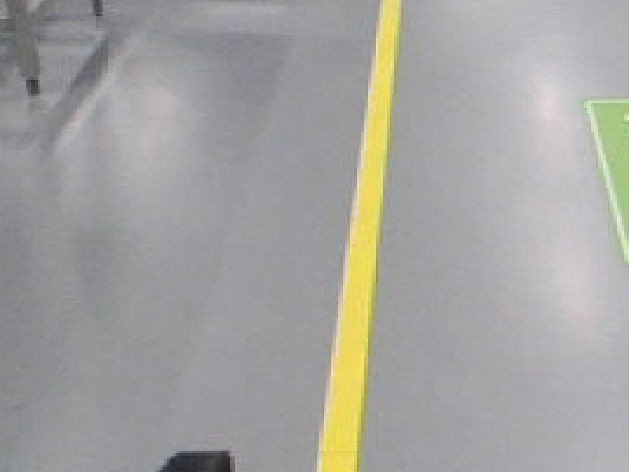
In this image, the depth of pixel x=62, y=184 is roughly 247.7 cm.
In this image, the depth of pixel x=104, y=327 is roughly 200.3 cm.
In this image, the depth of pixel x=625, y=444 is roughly 165.3 cm.
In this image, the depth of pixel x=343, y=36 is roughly 316.7 cm.
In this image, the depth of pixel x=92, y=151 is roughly 260.5 cm.
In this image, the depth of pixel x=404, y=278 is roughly 208.3 cm.
